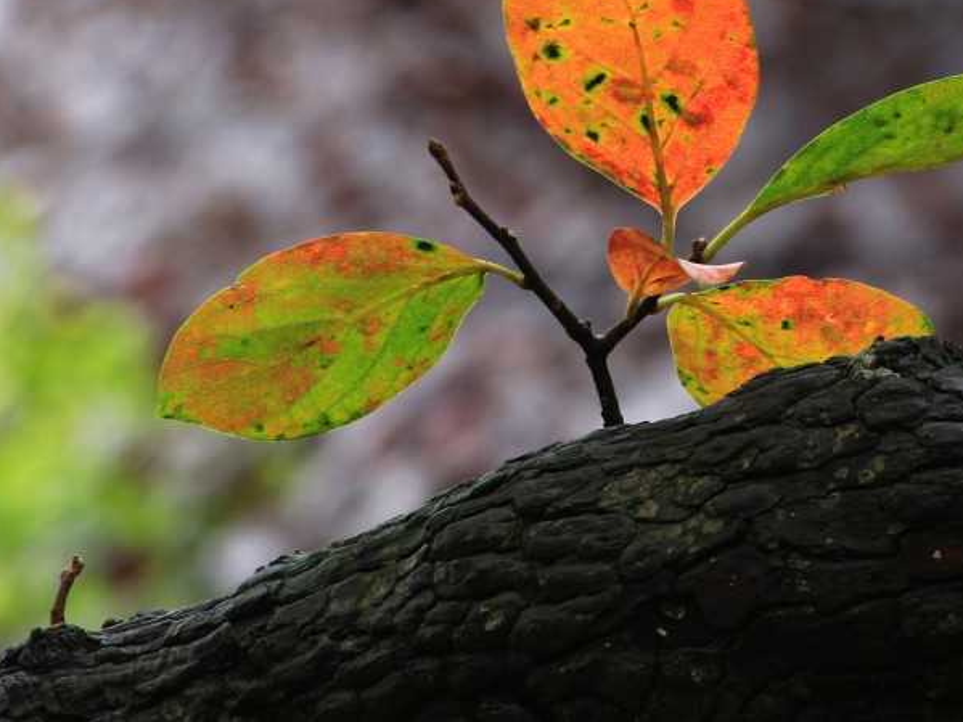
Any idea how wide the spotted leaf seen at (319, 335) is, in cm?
3.6 cm
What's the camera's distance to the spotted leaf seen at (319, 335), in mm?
502 mm
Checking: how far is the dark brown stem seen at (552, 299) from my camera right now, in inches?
19.4 in
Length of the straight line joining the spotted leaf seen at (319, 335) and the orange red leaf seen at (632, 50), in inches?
3.3 in
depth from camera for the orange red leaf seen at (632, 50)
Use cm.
49.8 cm
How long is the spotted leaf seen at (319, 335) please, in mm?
71 mm
